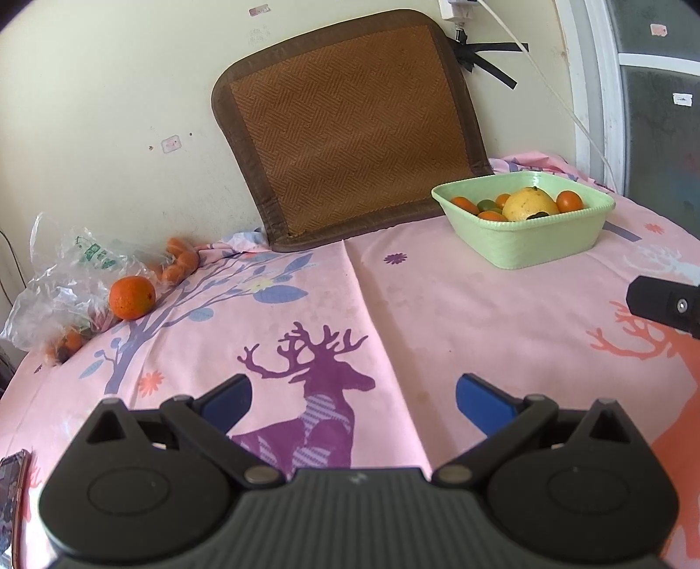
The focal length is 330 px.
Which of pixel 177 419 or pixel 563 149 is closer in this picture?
pixel 177 419

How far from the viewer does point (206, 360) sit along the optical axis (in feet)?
0.89

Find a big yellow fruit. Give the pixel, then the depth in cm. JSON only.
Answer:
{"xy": [530, 204], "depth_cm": 27.4}

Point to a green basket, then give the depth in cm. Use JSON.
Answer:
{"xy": [547, 245], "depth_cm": 26.1}

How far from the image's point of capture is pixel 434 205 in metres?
0.46

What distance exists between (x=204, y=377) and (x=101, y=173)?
1.547ft

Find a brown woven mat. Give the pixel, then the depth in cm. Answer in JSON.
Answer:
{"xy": [350, 131], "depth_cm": 45.3}

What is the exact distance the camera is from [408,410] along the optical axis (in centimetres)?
18.5

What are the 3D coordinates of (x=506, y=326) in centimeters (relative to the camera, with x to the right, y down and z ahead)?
(10.9, 1.9, 22.3)

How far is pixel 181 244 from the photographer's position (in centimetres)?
49.5

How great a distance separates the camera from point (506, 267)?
281 mm

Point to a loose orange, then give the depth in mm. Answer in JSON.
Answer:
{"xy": [131, 298], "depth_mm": 366}

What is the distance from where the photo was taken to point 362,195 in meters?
0.50

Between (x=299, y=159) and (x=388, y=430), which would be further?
(x=299, y=159)

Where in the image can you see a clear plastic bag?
[66, 280]

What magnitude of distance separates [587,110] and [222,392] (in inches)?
28.27

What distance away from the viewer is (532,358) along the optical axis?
0.633ft

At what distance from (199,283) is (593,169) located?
29.71 inches

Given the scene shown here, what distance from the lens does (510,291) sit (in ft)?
0.84

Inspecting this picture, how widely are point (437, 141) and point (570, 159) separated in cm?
32.2

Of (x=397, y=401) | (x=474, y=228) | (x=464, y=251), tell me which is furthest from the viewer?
(x=464, y=251)

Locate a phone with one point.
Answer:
(11, 495)

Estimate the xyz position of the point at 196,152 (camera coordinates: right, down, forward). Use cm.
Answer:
(-26.4, -24.2, 44.3)
